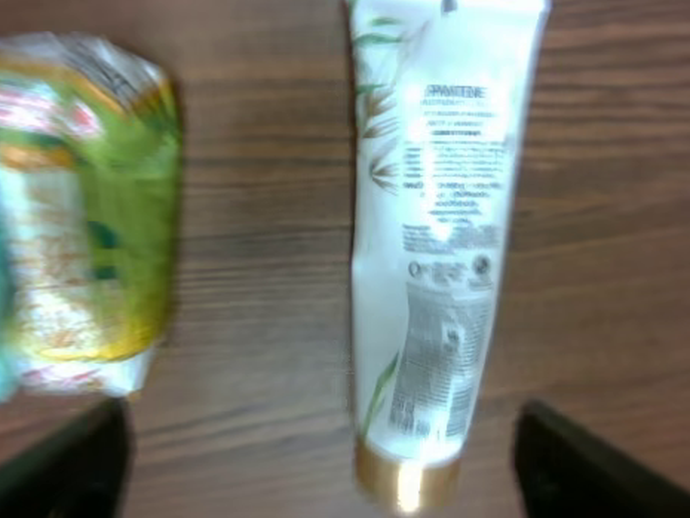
Is the tube at 445,37 less than 300 millimetres away from the gripper tips or not? Answer: yes
